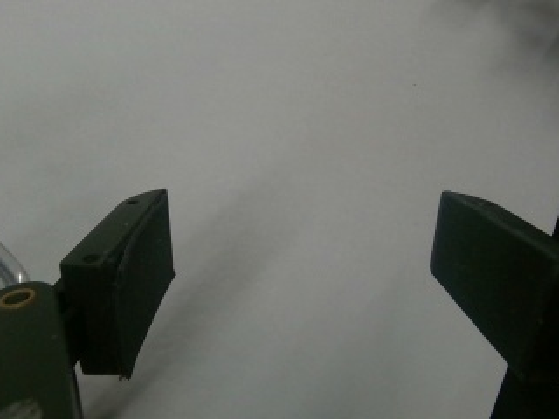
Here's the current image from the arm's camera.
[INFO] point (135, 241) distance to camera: 76 millimetres
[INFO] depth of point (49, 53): 169 millimetres
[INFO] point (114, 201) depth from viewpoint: 151 millimetres
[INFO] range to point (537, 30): 312 millimetres
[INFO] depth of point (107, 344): 69 millimetres
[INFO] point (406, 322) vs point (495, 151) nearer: point (406, 322)
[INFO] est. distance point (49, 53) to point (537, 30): 352 millimetres
